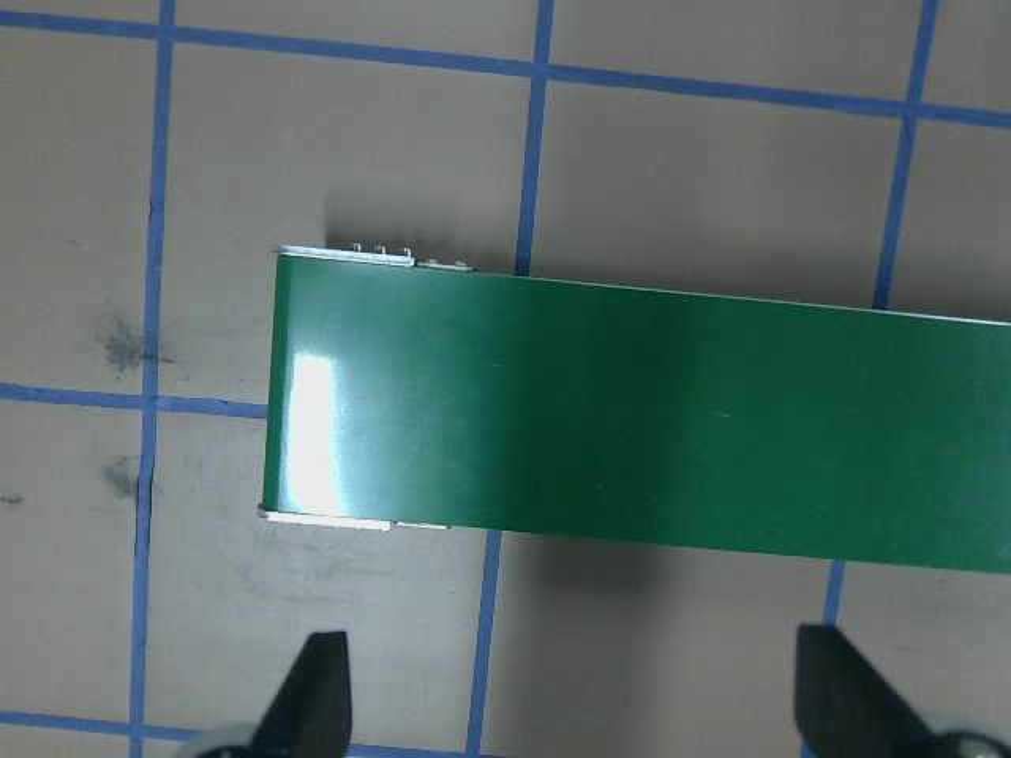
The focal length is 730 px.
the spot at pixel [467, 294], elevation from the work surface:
6.9 centimetres.
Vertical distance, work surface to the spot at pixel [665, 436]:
7.1 centimetres.
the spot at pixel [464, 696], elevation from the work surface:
0.0 centimetres.
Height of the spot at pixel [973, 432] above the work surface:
7.0 centimetres.
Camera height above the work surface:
49.3 centimetres.
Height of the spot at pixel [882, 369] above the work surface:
7.0 centimetres.
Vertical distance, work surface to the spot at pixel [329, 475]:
7.1 centimetres.
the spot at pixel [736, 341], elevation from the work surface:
7.0 centimetres.
